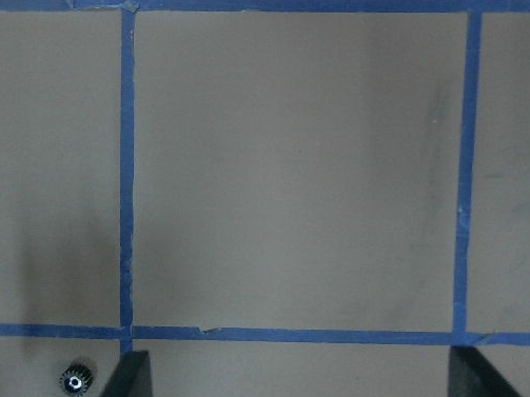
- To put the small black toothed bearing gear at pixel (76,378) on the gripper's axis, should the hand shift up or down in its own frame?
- down
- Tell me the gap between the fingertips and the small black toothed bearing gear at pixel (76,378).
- 10.6 inches
